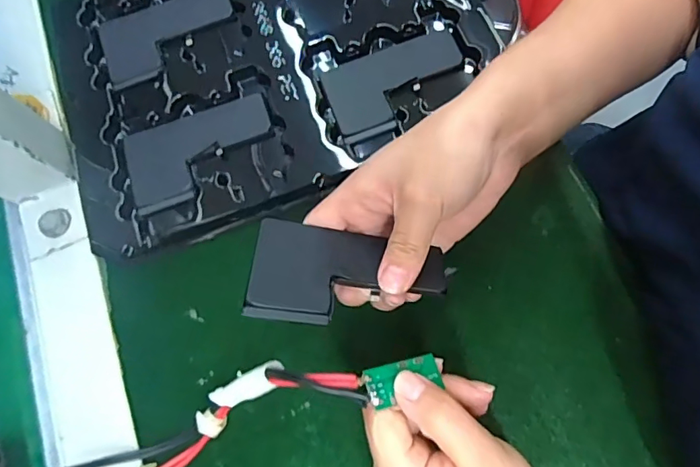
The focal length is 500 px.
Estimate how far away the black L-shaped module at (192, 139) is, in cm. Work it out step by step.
Opposite edges: (128, 175), (270, 126)
Real span ~ 9.9 cm
Span in the image = sqrt((270 - 128)**2 + (175 - 126)**2) = 150 px
Depth = focal length * real span / span in the image = 500 * 9.9 / 150 = 33.0 cm
